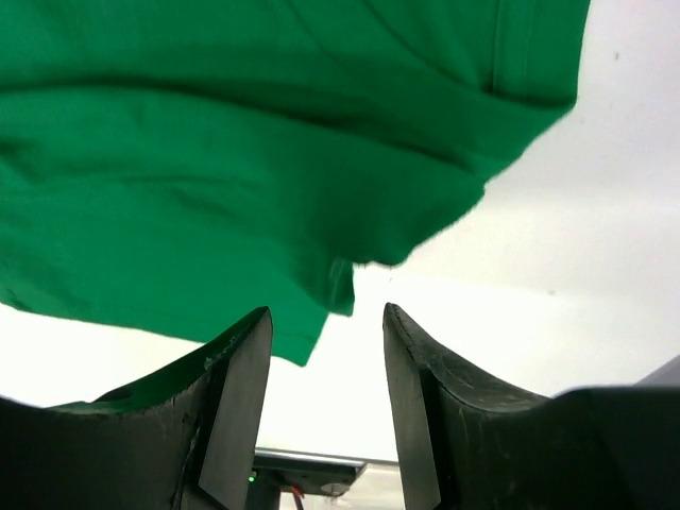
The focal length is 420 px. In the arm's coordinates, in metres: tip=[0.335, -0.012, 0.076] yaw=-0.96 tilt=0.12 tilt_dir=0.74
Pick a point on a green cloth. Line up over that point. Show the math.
Green cloth: pixel (208, 154)
Going straight down, the gripper lands at: (331, 231)
Error right in the image: about -0.047 m
Error up in the image: about 0.036 m
Image right, in the arm's axes = (cos(yaw), sin(yaw)) = (cos(-0.96), sin(-0.96)) = (0.574, -0.819)
Image up, in the arm's axes = (-sin(yaw), cos(yaw)) = (0.819, 0.574)
Move = error right * image right + error up * image up = -0.047 * (0.574, -0.819) + 0.036 * (0.819, 0.574) = (0.003, 0.059) m
Goal = tip + move = (0.335, -0.012) + (0.003, 0.059) = (0.338, 0.047) m
Distance to move = sqrt(0.003^2 + 0.059^2) = 0.059 m
Lined up before moving (within 0.02 m)? 0.059 >= 0.02, so no
